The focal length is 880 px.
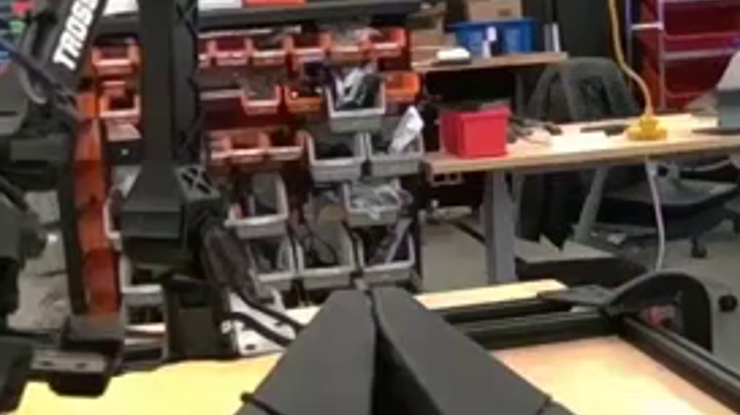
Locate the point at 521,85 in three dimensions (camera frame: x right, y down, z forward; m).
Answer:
(0.725, -0.597, 4.353)

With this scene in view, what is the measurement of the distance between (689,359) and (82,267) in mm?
2063

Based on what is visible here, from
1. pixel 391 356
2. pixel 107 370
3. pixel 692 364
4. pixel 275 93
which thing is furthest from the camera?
pixel 275 93

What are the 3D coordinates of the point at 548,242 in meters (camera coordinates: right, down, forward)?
(0.660, 0.129, 3.390)

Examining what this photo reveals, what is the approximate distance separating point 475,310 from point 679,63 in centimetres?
379.7

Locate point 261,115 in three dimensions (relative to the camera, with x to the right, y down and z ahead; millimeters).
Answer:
(-292, -245, 2310)

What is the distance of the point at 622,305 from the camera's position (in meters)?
0.80

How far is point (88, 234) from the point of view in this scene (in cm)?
244.4

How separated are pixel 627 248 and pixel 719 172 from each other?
1.715ft

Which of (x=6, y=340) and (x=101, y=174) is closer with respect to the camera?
(x=6, y=340)

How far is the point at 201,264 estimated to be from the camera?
2.383 ft

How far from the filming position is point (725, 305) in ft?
11.27

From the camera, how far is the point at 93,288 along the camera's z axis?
8.068 ft

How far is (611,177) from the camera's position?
10.446 feet

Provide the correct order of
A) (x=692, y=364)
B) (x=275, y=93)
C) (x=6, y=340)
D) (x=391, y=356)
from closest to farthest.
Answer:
(x=391, y=356) → (x=6, y=340) → (x=692, y=364) → (x=275, y=93)

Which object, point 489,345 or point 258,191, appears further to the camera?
point 258,191

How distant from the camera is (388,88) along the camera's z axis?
233.3 centimetres

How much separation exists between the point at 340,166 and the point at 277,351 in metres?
1.57

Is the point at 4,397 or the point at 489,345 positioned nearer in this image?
the point at 4,397

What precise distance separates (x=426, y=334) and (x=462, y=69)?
410.8 centimetres

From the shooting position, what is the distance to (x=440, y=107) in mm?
2586

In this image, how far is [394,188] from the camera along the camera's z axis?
2.35m

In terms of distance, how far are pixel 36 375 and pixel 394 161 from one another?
1843mm
